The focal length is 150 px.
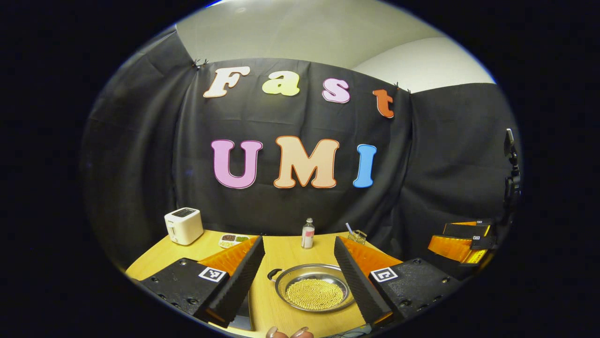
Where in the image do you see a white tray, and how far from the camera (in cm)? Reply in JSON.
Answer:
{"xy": [233, 240], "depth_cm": 63.8}

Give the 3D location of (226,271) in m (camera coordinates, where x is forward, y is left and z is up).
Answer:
(0.071, 0.050, -0.076)

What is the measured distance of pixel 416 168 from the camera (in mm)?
758

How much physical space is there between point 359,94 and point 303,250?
3.638 ft

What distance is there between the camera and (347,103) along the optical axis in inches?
32.35

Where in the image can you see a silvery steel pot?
(314, 287)

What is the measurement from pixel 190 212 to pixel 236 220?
0.973ft

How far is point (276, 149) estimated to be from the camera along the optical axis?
799mm

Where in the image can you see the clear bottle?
(307, 233)

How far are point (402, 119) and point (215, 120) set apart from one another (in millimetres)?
1235

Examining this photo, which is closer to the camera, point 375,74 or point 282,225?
point 282,225

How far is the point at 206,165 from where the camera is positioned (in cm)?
77.3

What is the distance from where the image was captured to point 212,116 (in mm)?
758

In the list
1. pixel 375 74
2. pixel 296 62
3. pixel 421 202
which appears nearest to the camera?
pixel 421 202

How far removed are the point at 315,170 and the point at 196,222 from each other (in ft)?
2.41

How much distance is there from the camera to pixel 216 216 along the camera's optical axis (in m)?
0.80

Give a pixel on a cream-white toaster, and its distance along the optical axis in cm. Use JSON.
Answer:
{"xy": [183, 226], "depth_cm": 49.4}

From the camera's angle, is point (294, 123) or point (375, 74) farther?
point (375, 74)

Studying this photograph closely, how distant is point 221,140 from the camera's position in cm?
77.3

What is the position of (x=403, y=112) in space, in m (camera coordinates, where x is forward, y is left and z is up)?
(0.809, -0.750, 0.489)

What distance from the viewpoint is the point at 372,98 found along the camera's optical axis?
82.7cm
